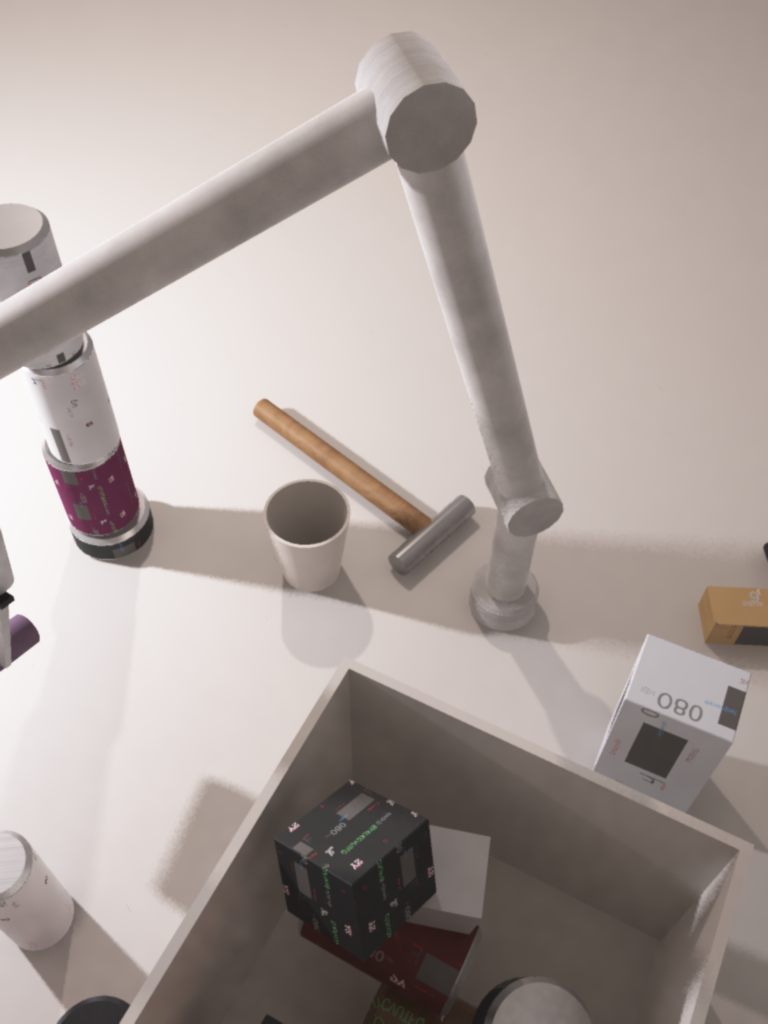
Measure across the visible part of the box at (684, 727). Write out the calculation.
Actual size: about 8.7 cm
Edges: (619, 700), (729, 747)
Apparent size = sqrt((729 - 619)^2 + (747 - 700)^2) = 120 px
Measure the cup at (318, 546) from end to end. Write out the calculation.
Actual size: about 11.1 cm
Edges: (294, 481), (332, 582)
Apparent size = sqrt((332 - 294)^2 + (582 - 481)^2) = 108 px
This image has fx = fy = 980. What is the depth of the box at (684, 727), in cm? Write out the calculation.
Depth = focal length * actual size / apparent size = 980 * 8.7 / 120 = 71.0 cm
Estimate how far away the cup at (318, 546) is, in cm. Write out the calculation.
Depth = focal length * actual size / apparent size = 980 * 11.1 / 108 = 100.7 cm
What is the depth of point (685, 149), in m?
1.518
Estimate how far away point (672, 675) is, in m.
0.767
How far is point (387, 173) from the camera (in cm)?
147.0
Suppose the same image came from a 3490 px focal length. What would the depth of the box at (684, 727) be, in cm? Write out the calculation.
Depth = focal length * actual size / apparent size = 3490 * 8.7 / 120 = 253.0 cm
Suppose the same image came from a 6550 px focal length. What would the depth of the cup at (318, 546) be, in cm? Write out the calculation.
Depth = focal length * actual size / apparent size = 6550 * 11.1 / 108 = 673.2 cm
